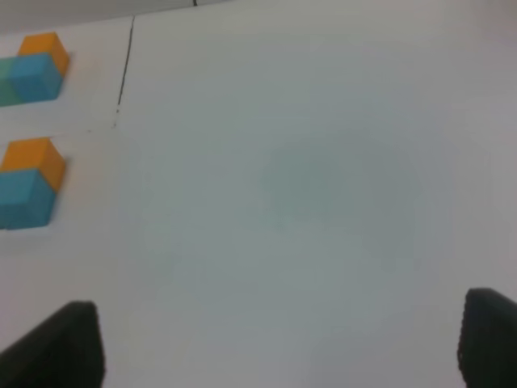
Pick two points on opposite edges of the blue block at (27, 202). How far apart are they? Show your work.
Actual size ≈ 4.9 cm
Edges: (27, 170), (27, 227)
Size in the image = 227 − 170 = 57 px
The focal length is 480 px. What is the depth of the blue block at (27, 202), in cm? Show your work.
Distance = focal length × actual size ÷ size in the image = 480 × 4.9 ÷ 57 = 41.3 cm
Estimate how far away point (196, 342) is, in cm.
33.6
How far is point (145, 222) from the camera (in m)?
0.412
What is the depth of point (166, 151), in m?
0.465
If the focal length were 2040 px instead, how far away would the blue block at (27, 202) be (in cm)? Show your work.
Distance = focal length × actual size ÷ size in the image = 2040 × 4.9 ÷ 57 = 175.4 cm
